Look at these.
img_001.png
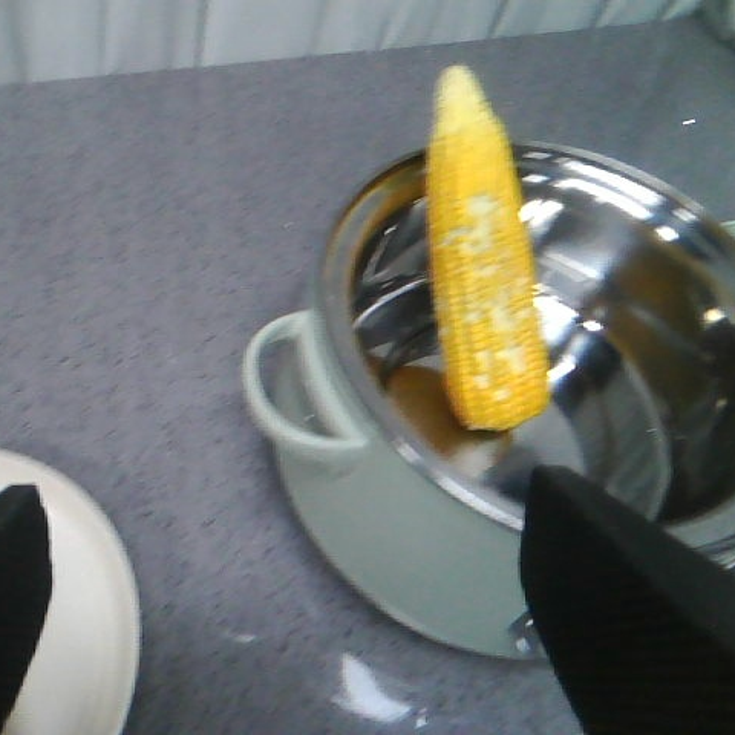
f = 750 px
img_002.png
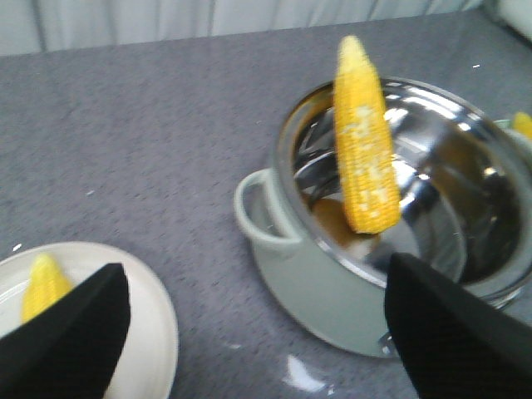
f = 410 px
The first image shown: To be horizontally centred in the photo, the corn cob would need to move left.
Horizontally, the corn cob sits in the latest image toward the right.
